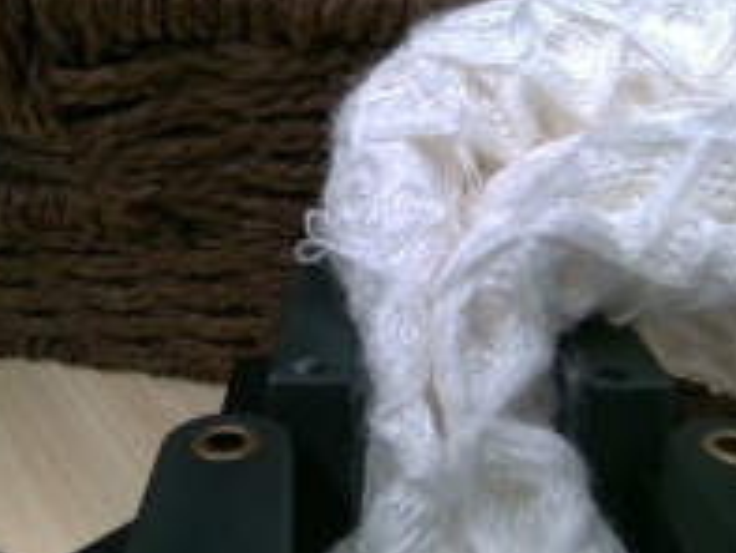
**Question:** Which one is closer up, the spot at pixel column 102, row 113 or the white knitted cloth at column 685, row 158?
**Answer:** white knitted cloth at column 685, row 158

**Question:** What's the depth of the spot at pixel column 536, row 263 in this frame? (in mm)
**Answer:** 79

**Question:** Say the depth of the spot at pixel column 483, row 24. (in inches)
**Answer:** 3.5

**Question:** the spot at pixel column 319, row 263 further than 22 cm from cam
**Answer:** no

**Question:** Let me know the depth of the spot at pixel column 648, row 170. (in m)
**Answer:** 0.079

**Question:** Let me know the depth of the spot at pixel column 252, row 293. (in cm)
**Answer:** 17.9

